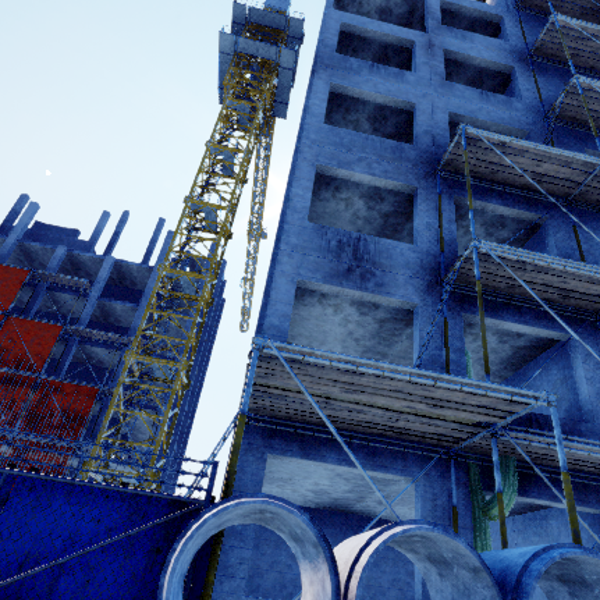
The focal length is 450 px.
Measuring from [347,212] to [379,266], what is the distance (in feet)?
13.7

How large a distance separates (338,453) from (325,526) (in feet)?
26.7

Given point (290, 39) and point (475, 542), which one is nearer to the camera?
point (475, 542)

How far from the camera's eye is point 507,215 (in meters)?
13.1

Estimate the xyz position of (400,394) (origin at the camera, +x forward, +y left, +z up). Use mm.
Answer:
(6569, -1501, -1421)

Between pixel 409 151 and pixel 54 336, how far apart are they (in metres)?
28.3

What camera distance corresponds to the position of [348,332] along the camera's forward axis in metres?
12.9

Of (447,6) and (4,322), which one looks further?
(4,322)

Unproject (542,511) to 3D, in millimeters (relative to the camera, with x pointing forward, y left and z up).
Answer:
(11065, -6194, -5416)

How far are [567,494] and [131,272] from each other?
3887 cm

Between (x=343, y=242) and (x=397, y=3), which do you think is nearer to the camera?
(x=343, y=242)

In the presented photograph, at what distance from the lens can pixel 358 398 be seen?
6913 mm

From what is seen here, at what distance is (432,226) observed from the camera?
1191 cm

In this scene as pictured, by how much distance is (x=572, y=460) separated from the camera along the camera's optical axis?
8000 millimetres

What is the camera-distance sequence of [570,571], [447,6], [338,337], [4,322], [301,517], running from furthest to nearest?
[4,322] > [447,6] > [338,337] > [570,571] > [301,517]

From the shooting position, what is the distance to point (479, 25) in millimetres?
20424

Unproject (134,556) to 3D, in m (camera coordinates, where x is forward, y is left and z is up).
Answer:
(4.18, 1.57, -2.44)

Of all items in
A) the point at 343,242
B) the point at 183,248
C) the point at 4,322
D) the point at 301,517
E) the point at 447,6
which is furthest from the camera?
the point at 4,322

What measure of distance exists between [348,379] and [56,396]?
105 feet

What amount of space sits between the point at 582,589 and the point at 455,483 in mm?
4632

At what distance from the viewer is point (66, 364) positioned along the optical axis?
3273 centimetres

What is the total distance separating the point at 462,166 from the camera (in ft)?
41.3

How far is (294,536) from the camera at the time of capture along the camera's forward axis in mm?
3706
